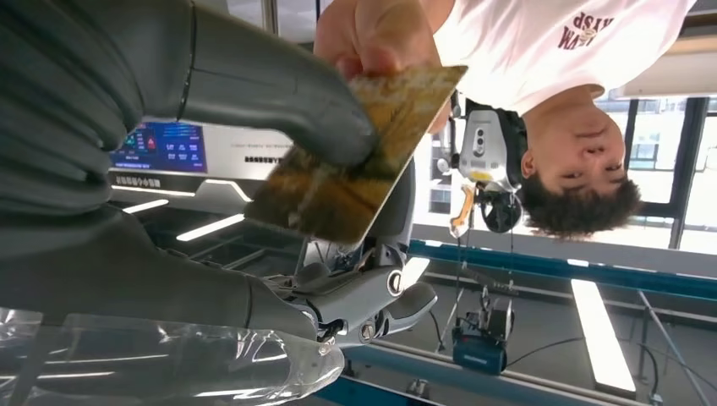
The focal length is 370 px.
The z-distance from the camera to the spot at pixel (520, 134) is 6.1ft.
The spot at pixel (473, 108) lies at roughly 6.5ft from the camera.
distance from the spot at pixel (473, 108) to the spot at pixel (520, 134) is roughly 1.0ft
